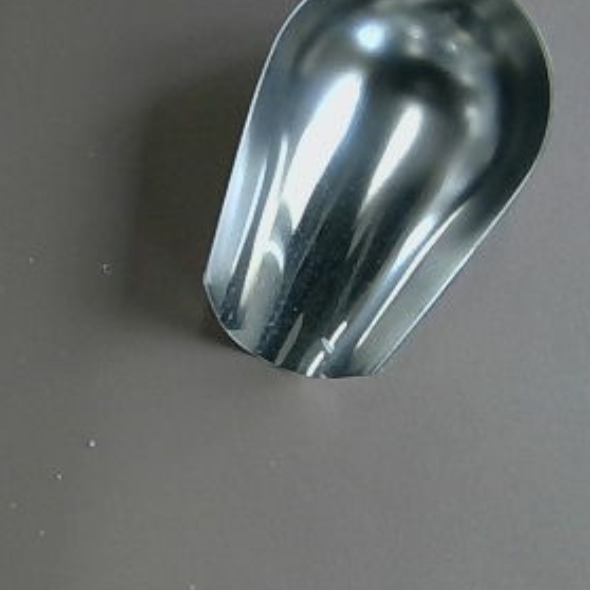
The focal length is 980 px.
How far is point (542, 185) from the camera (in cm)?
37.0
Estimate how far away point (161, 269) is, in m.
0.361
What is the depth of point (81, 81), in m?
0.368
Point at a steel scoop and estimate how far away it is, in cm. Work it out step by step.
Pixel: (392, 140)
Edge pixels: (291, 15), (548, 107)
Apparent size = √((548 - 291)² + (107 - 15)²) = 273 px
True size ≈ 9.2 cm
Distance = focal length · true size / apparent size = 980 · 9.2 / 273 = 33.0 cm
